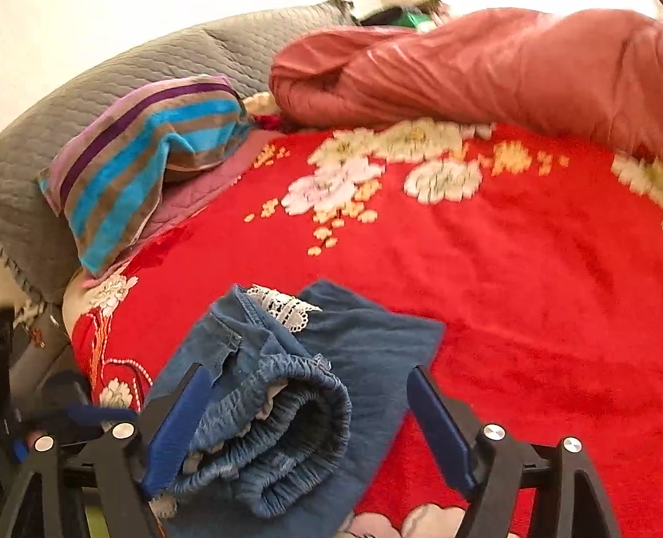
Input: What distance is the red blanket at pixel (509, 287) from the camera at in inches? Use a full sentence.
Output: The camera is separated from the red blanket at pixel (509, 287) by 9 inches.
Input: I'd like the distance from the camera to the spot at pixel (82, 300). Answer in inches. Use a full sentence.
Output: Relative to the camera, the spot at pixel (82, 300) sits at a depth of 20 inches.
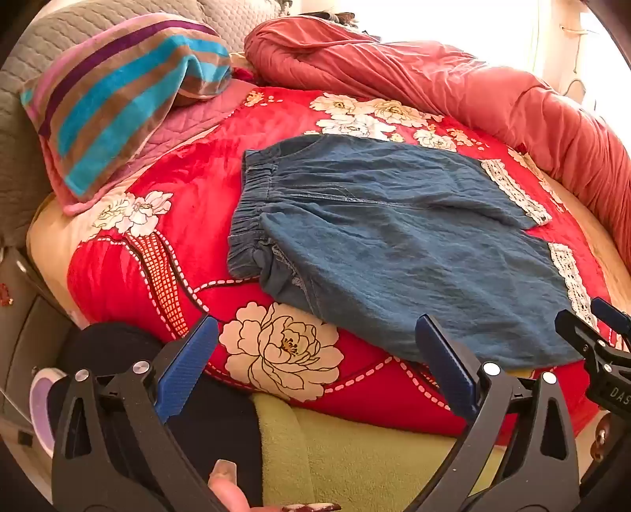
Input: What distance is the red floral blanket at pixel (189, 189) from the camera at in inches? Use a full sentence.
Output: The camera is separated from the red floral blanket at pixel (189, 189) by 12 inches.
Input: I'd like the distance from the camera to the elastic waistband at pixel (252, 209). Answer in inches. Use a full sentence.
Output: Relative to the camera, the elastic waistband at pixel (252, 209) sits at a depth of 10 inches.
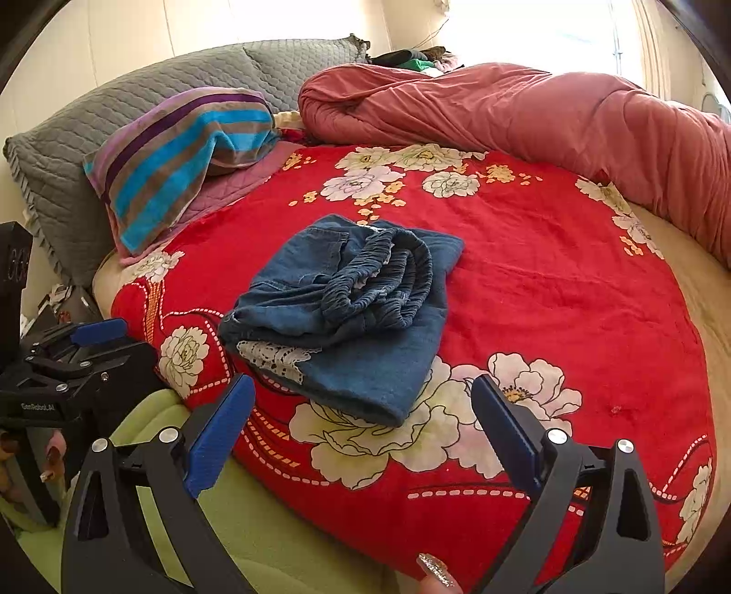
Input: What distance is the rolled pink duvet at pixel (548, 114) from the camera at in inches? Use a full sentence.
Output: The camera is separated from the rolled pink duvet at pixel (548, 114) by 17 inches.
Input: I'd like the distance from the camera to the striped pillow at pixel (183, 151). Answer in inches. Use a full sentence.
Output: Relative to the camera, the striped pillow at pixel (183, 151) sits at a depth of 21 inches.
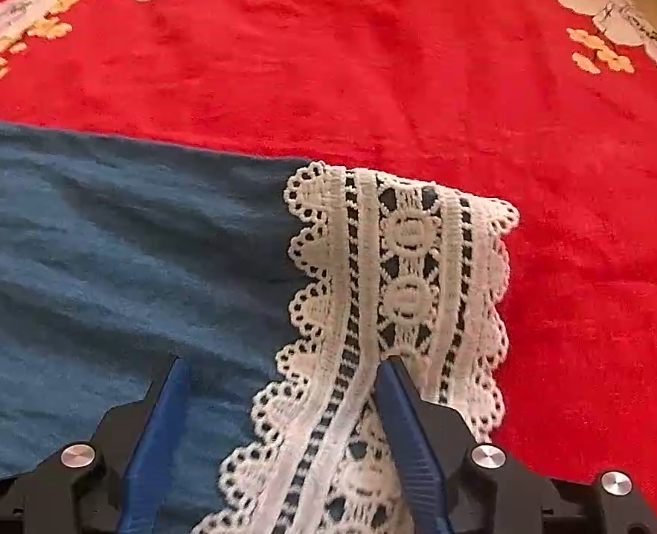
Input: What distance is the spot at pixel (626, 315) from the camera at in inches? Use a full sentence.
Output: The camera is separated from the spot at pixel (626, 315) by 5 inches.
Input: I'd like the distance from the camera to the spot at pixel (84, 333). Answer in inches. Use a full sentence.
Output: Relative to the camera, the spot at pixel (84, 333) sits at a depth of 5 inches.
